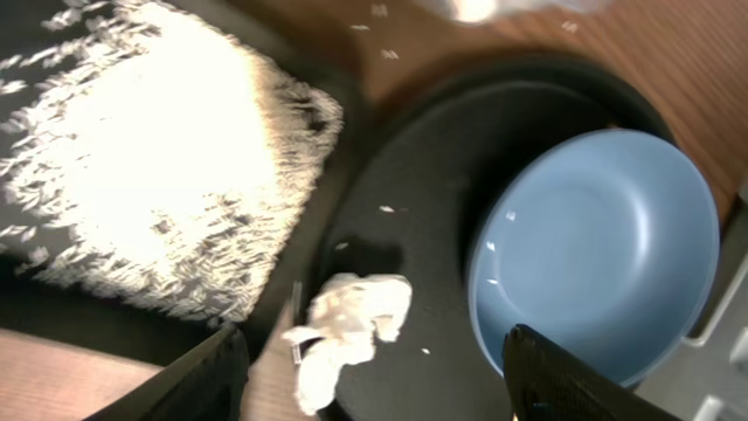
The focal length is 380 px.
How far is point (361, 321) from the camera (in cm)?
23.9
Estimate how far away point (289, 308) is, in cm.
25.8
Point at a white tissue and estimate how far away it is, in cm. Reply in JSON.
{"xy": [359, 305], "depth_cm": 24.1}
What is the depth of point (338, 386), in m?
0.286
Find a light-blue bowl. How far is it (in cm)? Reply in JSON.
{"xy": [593, 263], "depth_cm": 33.4}
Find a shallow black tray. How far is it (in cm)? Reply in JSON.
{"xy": [510, 109], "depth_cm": 27.8}
